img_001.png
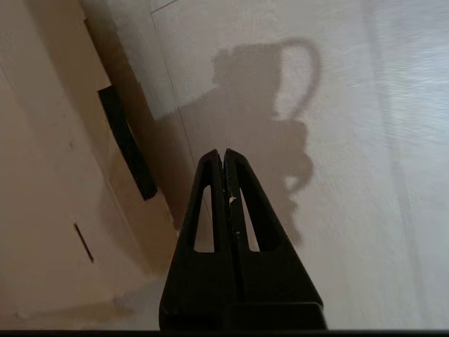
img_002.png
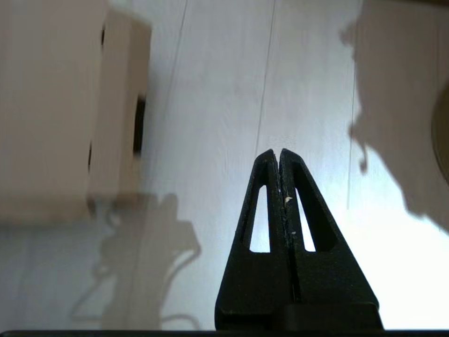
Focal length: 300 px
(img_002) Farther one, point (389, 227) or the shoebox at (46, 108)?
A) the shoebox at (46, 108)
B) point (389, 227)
B
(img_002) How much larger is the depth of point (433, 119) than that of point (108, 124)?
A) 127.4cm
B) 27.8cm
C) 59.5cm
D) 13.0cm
D
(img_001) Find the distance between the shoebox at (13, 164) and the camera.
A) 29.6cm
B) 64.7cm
A
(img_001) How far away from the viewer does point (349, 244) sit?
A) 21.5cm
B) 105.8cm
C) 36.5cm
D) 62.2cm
C
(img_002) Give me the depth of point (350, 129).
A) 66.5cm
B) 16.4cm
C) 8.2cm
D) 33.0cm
A
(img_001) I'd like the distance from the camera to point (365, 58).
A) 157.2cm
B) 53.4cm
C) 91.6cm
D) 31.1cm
D
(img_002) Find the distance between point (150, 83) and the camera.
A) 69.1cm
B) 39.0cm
A
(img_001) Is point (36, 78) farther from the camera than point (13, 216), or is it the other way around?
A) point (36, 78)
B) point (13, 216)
B
